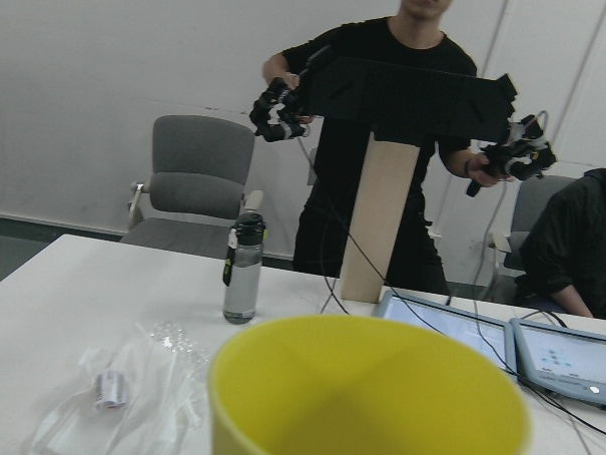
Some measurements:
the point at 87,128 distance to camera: 2.22 m
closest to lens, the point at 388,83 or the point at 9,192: the point at 388,83
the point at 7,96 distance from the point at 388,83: 2.03 m
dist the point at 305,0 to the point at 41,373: 1.73 m
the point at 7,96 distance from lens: 2.17 m
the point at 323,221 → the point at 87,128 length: 1.50 m
